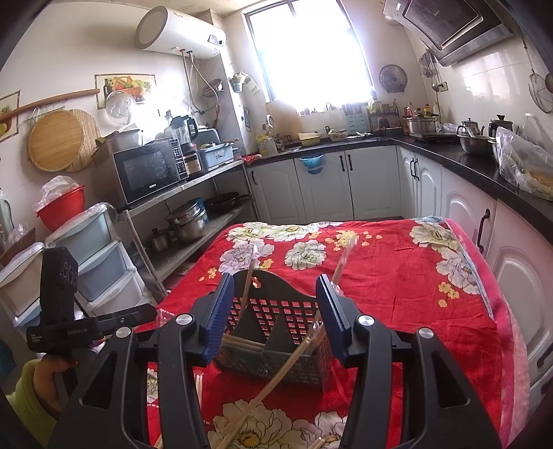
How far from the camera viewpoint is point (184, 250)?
1.151m

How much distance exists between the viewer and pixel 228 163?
1.674m

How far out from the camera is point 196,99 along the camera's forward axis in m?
1.674

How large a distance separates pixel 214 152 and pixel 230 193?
0.439 metres

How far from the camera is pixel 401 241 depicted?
458 mm

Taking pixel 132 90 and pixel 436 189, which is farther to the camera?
pixel 132 90

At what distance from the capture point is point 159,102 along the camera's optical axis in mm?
1299

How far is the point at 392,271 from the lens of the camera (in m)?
0.380

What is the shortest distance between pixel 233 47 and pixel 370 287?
264.4cm

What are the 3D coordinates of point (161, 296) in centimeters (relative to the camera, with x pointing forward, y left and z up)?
(94.0, 57.9, -35.8)

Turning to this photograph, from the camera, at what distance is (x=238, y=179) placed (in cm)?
184.3

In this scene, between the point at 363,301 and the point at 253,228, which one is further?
the point at 253,228

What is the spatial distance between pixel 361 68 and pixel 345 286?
2180 mm

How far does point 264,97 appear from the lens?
1.962 meters

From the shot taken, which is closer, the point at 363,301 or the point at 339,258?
the point at 363,301

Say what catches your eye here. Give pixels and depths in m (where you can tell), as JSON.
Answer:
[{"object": "grey perforated utensil basket", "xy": [277, 311], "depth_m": 0.267}, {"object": "dark counter", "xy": [467, 165]}]

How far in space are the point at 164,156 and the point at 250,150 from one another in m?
1.174

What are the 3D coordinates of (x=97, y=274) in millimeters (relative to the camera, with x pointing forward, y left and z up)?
(638, 739, -197)
